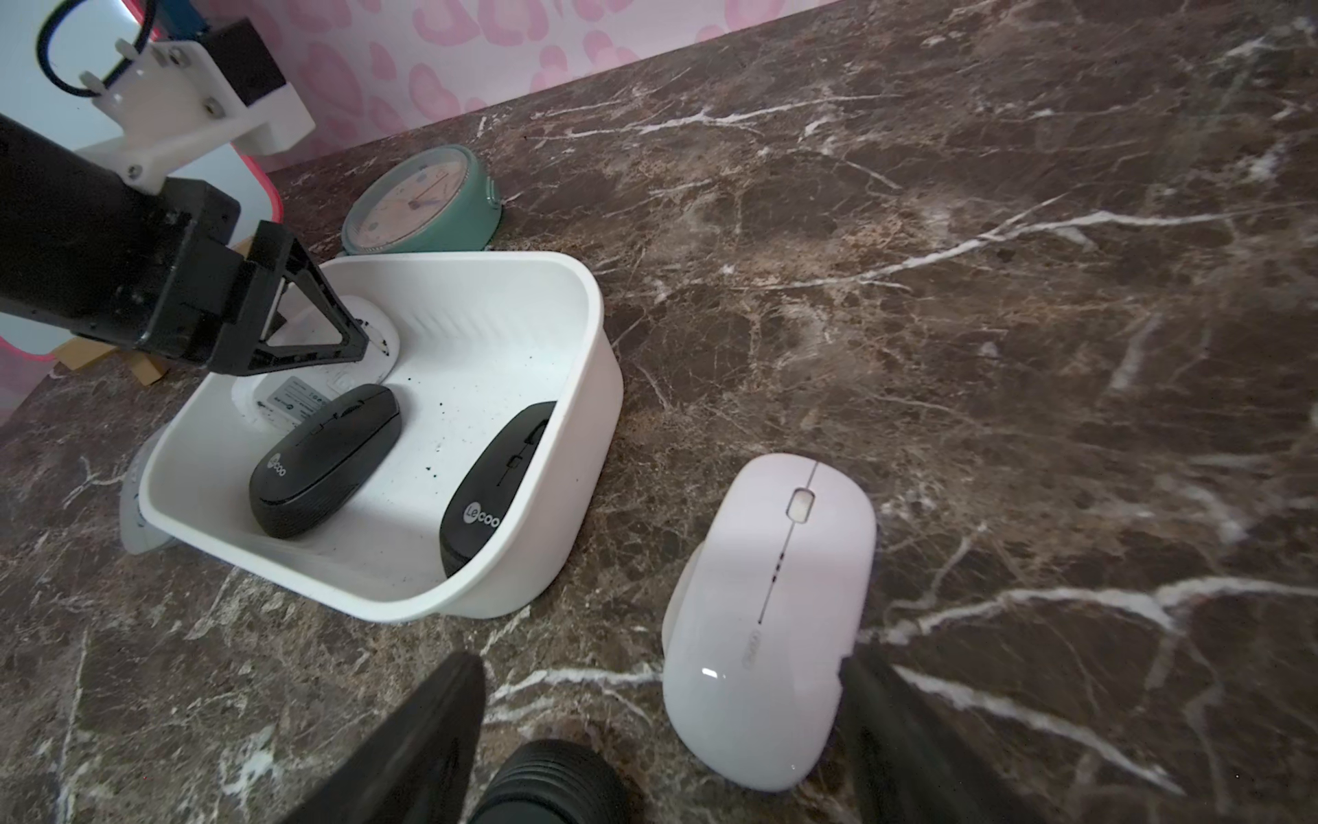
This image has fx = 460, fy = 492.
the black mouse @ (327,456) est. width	5.1 centimeters.
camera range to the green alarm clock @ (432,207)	35.9 centimeters.
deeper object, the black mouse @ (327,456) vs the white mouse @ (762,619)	The black mouse.
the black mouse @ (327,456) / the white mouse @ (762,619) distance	25.1 centimeters.
